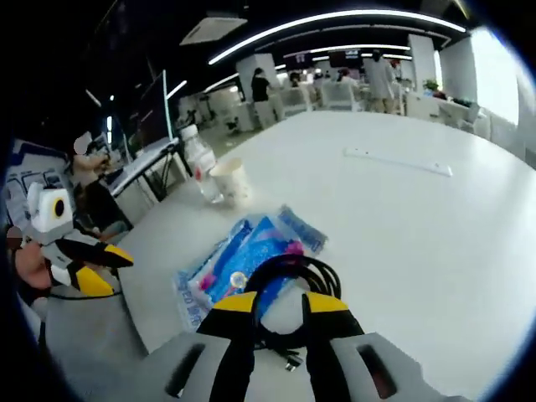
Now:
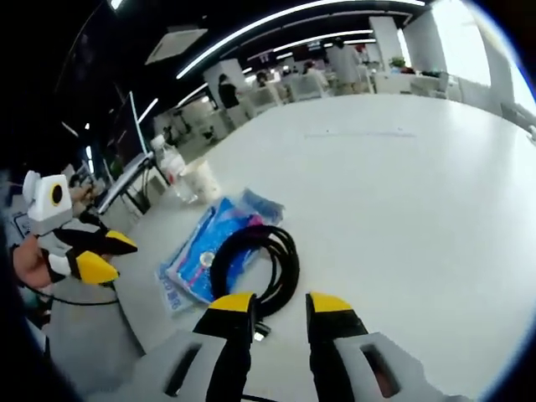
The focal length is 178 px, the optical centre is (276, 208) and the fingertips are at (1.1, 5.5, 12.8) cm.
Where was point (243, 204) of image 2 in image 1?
[282, 225]
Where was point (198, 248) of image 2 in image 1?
[228, 266]
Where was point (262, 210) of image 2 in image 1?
[303, 236]
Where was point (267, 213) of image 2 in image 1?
[308, 241]
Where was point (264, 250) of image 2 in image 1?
[302, 280]
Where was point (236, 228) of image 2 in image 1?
[274, 251]
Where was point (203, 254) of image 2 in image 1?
[234, 274]
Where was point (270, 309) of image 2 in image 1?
[302, 341]
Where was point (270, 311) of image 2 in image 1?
[302, 342]
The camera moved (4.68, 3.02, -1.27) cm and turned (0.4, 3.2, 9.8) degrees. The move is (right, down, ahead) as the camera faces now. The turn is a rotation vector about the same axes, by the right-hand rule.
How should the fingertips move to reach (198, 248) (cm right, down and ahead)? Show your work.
Match in image 1: (228, 266)
Lens distortion: too large to triangulate
Depth by eye ≈ 20.9 cm
Right of the camera ≈ -10.1 cm
Down from the camera ≈ 5.1 cm
From the fingertips = (right, down, depth) - fingertips = (-10.1, 5.1, 20.9) - (1.1, 5.5, 12.8) = (-11.2, -0.4, 8.1) cm
Would closing now pinch that exact spot? no
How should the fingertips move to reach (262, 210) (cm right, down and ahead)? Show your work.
Match in image 1: (303, 236)
Lens distortion: small
Without the rotation = (303, 236) rotated by (-0.4, -3.2, -9.8) degrees = (297, 233)
Parallax in x = 297 - 262 = 35 px
Pixels from centre = 297 - 276 = 21 px
Depth = (focal length × move right - pixels from centre × move ahead) / parallax = (178 × 4.68 - 21 × (-1.27)) / 35 = (833.04 - (-26.67)) / 35 = 859.71 / 35 = 24.6 cm
Right of the camera = (x - centre x) × depth / focal length = (262 - 276) × 24.6 / 178 = -1.9 cm
Down from the camera = (y - centre y) × depth / focal length = (210 - 208) × 24.6 / 178 = 0.3 cm
From the fingertips = (right, down, depth) - fingertips = (-1.9, 0.3, 24.6) - (1.1, 5.5, 12.8) = (-3.0, -5.2, 11.8) cm
Would closing now pinch that exact spot? no
